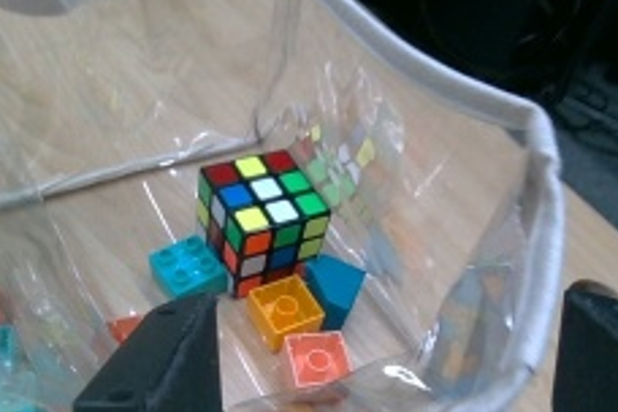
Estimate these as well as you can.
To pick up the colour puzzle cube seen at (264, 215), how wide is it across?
I'd say 6.6 centimetres.

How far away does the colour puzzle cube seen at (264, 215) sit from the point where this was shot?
The camera is 31.5 centimetres from the colour puzzle cube seen at (264, 215).

